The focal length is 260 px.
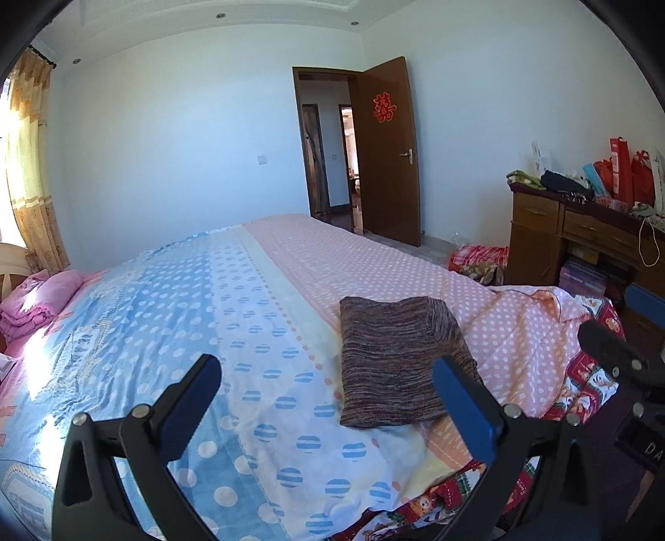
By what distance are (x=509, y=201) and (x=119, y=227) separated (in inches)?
134.44

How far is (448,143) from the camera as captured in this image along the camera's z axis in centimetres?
183.0

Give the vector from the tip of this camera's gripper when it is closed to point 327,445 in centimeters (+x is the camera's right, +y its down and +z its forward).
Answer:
(0.4, 17.2, 14.8)

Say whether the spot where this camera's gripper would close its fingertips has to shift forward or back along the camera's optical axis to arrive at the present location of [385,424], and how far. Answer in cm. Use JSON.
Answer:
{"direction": "forward", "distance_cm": 15.7}

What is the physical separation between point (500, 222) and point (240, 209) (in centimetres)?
236.0

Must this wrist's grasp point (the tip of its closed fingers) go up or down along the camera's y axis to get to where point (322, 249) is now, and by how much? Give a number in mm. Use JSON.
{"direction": "up", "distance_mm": 163}

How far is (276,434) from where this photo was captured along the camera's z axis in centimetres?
29.6

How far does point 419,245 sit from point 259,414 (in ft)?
8.24

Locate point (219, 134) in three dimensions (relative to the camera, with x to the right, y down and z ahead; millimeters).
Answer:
(-1008, -1430, 1982)

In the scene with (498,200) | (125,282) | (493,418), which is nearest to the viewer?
(493,418)

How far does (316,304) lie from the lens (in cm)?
59.3

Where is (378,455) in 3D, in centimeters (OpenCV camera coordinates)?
(6.7, 21.4, 25.9)

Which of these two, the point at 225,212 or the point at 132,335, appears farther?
the point at 225,212

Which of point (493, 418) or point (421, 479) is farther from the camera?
point (421, 479)

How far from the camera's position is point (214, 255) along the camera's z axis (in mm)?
1027

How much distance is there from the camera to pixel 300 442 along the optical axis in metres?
0.28

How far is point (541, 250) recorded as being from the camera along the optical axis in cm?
96.6

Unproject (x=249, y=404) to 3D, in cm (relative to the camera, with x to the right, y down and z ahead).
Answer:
(-11.5, 18.3, 34.4)

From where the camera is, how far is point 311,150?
155.43 inches

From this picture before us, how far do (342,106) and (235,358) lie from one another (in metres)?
4.80

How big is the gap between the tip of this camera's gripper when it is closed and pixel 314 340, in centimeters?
35.4

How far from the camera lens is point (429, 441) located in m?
0.27

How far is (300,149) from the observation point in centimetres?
239.6

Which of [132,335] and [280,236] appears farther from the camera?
[280,236]

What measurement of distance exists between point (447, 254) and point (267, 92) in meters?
2.42

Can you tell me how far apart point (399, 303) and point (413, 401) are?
0.707 ft

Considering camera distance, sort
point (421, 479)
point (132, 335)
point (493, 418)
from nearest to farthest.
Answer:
point (493, 418) < point (421, 479) < point (132, 335)
